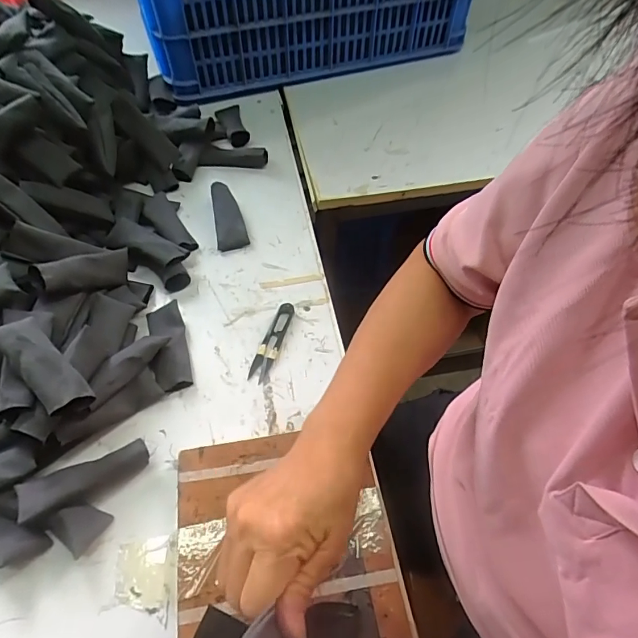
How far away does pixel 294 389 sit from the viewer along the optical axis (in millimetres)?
477

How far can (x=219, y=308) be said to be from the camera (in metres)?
0.538

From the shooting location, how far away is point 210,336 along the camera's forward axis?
0.517 metres

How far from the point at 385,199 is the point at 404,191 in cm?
3.0

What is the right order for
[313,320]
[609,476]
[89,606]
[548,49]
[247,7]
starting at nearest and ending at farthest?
[609,476] → [89,606] → [313,320] → [247,7] → [548,49]

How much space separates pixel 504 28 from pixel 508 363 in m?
0.867

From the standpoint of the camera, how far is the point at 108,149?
59.4 cm

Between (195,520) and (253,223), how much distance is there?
14.86 inches

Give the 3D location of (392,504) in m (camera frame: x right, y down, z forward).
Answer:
(0.084, 0.213, 0.517)

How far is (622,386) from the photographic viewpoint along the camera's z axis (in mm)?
226

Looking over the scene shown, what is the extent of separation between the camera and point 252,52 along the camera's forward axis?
28.01 inches

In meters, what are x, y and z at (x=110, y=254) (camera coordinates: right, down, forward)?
(-0.239, -0.074, 0.513)

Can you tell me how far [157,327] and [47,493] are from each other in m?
0.192

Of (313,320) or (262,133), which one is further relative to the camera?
(262,133)

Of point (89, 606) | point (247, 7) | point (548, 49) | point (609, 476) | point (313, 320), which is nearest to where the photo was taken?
point (609, 476)

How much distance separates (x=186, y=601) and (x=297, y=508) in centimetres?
19.3

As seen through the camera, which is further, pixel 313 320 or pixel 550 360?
pixel 313 320

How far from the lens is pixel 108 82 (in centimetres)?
65.5

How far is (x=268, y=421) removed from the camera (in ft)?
1.500

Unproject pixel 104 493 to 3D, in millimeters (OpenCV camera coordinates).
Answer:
(-194, 157, 405)

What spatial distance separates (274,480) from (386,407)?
0.335ft

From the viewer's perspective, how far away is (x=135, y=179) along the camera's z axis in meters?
0.651
